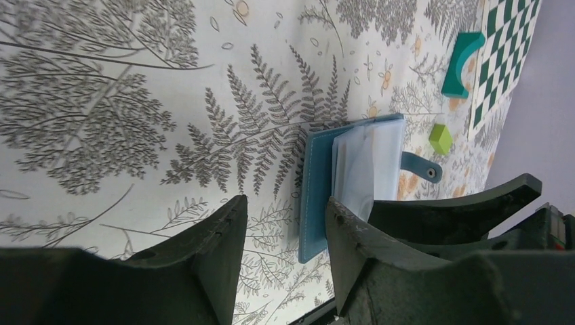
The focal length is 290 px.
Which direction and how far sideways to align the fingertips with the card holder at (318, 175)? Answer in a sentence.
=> Compared with the fingertips, the card holder at (318, 175) sits off to the side by 2 cm right.
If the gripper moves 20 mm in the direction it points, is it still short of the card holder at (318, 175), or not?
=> yes
